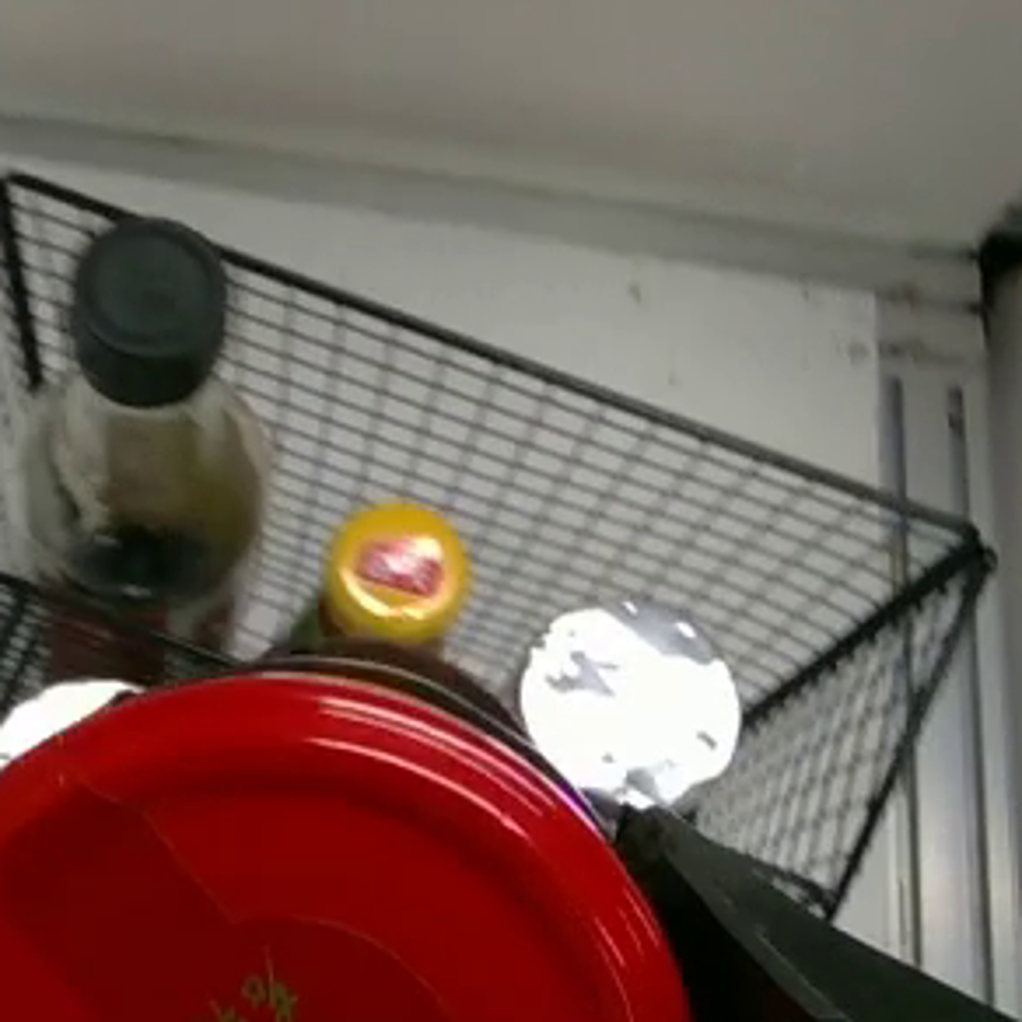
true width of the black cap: 28 mm
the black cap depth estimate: 258 mm
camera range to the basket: 580 mm
